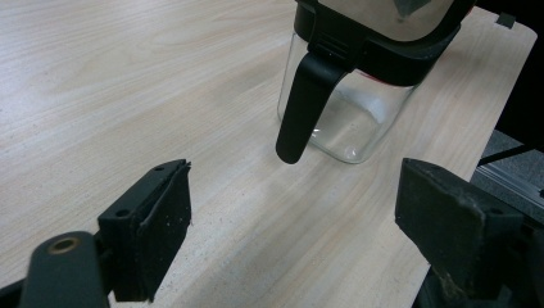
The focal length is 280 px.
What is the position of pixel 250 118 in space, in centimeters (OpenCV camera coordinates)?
(-1.5, -2.5, 19.6)

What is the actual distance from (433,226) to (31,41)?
285mm

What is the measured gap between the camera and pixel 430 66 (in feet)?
0.410

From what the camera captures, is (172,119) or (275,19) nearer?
(172,119)

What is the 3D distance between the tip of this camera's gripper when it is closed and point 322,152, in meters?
0.077

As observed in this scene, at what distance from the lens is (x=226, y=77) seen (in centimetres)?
22.0

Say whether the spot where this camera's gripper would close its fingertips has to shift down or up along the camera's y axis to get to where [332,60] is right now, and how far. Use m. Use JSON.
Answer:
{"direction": "up", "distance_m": 0.047}

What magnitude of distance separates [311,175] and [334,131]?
0.030 m

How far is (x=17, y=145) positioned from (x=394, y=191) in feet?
0.727

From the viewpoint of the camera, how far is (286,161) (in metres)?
0.152

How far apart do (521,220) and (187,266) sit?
0.122 m

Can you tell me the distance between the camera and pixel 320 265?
0.455 feet

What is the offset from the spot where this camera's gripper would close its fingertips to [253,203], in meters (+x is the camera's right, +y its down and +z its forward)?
(-0.020, 0.020, 0.041)

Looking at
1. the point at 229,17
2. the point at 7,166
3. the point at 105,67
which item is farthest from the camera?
the point at 229,17

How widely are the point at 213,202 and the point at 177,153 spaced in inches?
1.57

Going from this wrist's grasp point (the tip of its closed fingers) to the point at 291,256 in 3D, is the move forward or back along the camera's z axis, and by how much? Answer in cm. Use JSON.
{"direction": "forward", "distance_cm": 2.6}

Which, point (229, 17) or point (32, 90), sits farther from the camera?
point (229, 17)

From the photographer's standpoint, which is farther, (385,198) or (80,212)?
(385,198)

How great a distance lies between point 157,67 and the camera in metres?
0.215

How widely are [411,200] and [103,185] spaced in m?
0.146

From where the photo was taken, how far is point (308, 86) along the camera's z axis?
0.398 feet

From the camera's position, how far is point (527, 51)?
0.345 meters

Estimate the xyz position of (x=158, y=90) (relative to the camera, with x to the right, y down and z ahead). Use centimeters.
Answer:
(-8.1, -4.6, 19.9)

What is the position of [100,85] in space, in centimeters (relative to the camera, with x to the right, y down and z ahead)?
(-12.0, -4.8, 19.4)

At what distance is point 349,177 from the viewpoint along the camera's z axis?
0.176 m

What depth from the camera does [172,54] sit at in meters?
0.228

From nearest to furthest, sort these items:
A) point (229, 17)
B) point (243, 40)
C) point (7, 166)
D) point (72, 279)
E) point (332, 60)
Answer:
1. point (72, 279)
2. point (332, 60)
3. point (7, 166)
4. point (243, 40)
5. point (229, 17)
